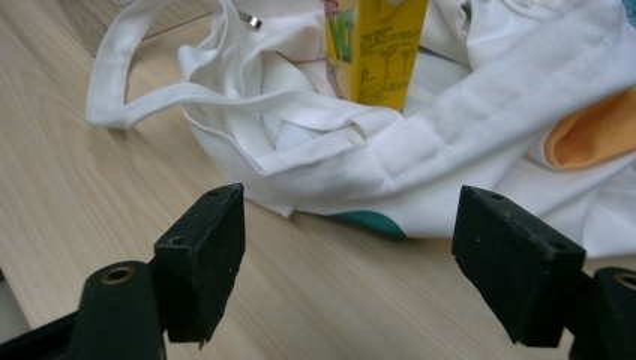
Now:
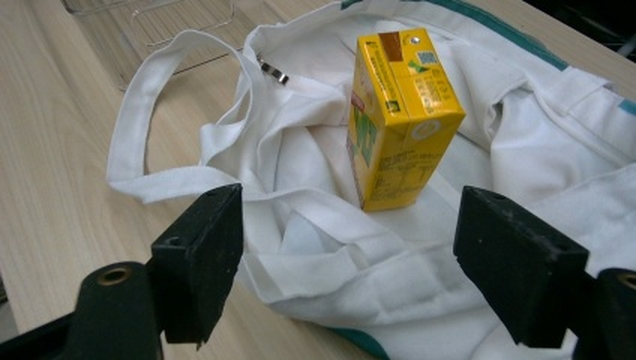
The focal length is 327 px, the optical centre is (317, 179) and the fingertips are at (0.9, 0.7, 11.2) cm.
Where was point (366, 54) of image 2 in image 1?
out of view
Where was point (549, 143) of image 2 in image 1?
[521, 30]
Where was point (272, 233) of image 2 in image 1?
[264, 145]
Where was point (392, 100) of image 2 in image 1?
out of view
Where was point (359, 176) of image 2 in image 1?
[343, 88]
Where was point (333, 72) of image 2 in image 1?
[305, 13]
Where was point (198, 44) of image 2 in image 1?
[166, 2]
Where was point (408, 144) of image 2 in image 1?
[386, 13]
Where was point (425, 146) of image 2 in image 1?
[402, 17]
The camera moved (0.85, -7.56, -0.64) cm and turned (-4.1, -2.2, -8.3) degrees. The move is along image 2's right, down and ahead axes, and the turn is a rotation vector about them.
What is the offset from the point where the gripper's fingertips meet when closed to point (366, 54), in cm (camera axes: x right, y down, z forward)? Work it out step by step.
Same point in image 1: out of view, so can't triangulate
Depth by eye ≈ 17.3 cm
Right of the camera = (x − centre x) × depth / focal length = (366 − 317) × 17.3 / 327 = 2.6 cm
Down from the camera = (y − centre y) × depth / focal length = (54 − 179) × 17.3 / 327 = -6.6 cm
Offset = (right, down, depth) − fingertips = (2.6, -6.6, 17.3) − (0.9, 0.7, 11.2) = (1.7, -7.3, 6.1) cm
Between the fingers? no
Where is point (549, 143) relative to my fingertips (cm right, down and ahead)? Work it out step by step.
Same point in image 1: (521, 30)
Lens distortion: small
With the camera's turn undone = (521, 30) rotated by (4.1, 2.2, 8.3) degrees = (569, 31)
Shift in y = 31 − 143 = -112 px
Pixels from centre = 31 − 179 = -148 px
Depth = (focal length × move down − pixels from centre × move ahead) / shift = (327 × (-7.56) − (-148) × (-0.64)) / (-112) = (-2472.12 − 94.72) / (-112) = -2566.84 / (-112) = 22.9 cm
Right of the camera ≈ 16.4 cm
Down from the camera ≈ -2.6 cm
Offset = (right, down, depth) − fingertips = (16.4, -2.6, 22.9) − (0.9, 0.7, 11.2) = (15.5, -3.3, 11.7) cm
Between the fingers? no
